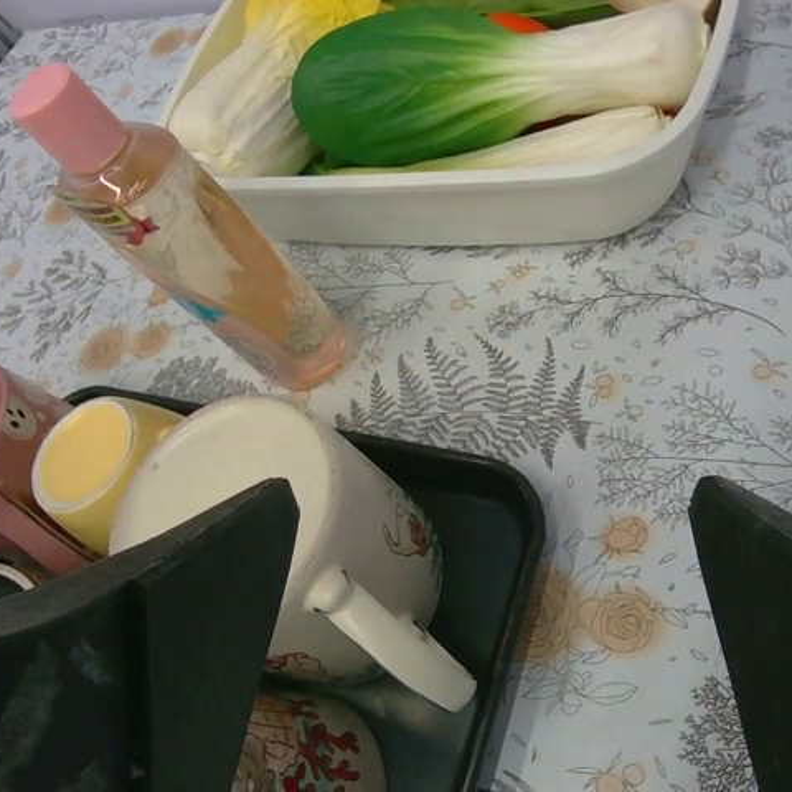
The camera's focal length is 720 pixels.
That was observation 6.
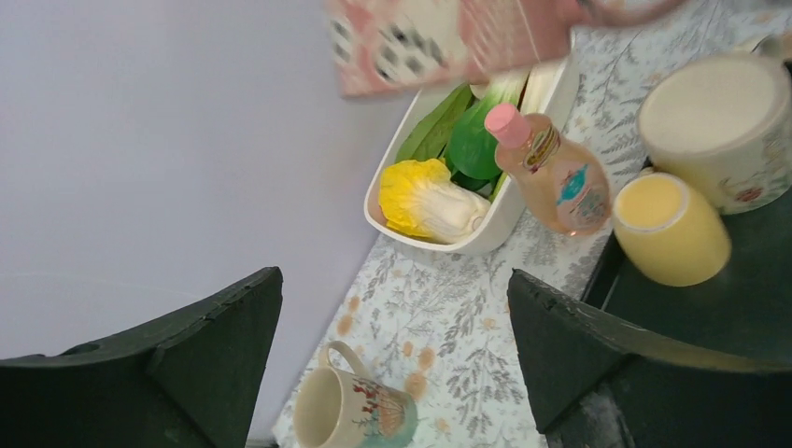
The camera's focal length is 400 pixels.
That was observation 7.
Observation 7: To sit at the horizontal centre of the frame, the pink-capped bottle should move left.
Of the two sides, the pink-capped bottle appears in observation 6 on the left.
